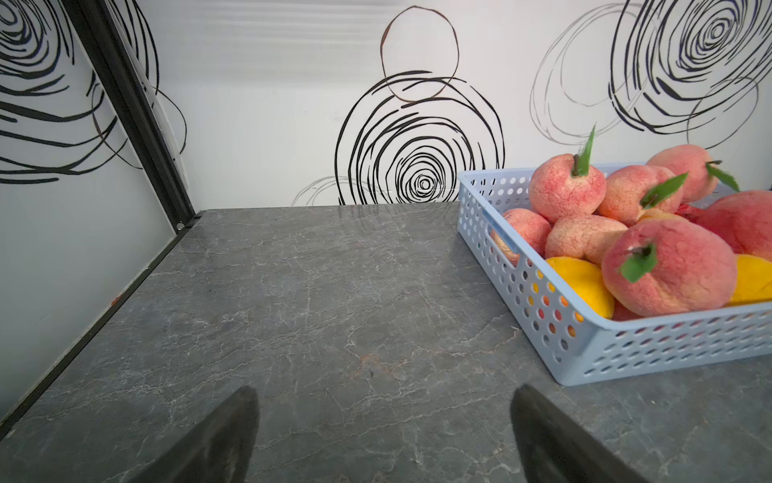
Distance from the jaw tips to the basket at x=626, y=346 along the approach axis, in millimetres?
81 mm
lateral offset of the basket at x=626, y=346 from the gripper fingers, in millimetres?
176 mm to the right
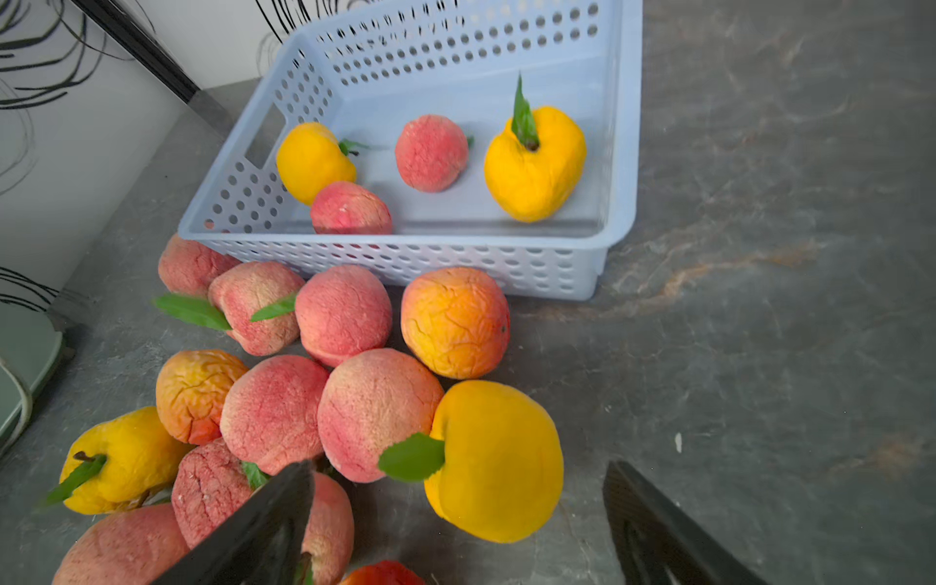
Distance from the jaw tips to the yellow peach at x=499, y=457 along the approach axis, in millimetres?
35 mm
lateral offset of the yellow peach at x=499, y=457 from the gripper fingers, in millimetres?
17 mm to the right
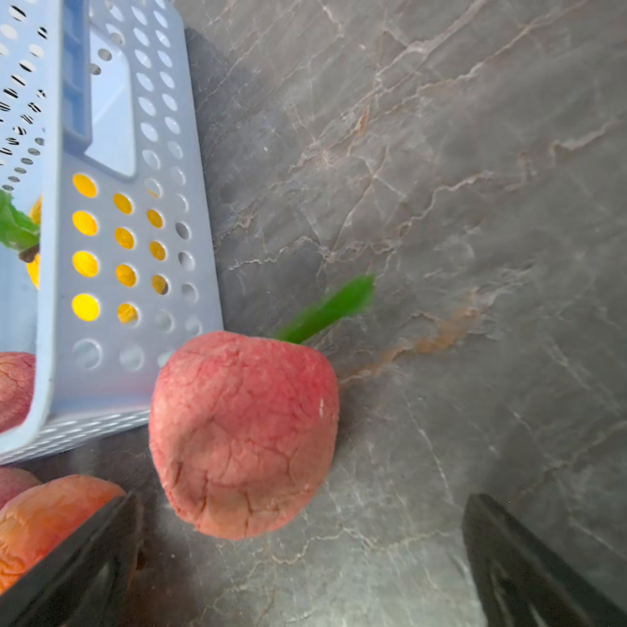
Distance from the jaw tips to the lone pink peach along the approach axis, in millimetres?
11 mm
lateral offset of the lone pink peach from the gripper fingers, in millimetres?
16 mm to the left
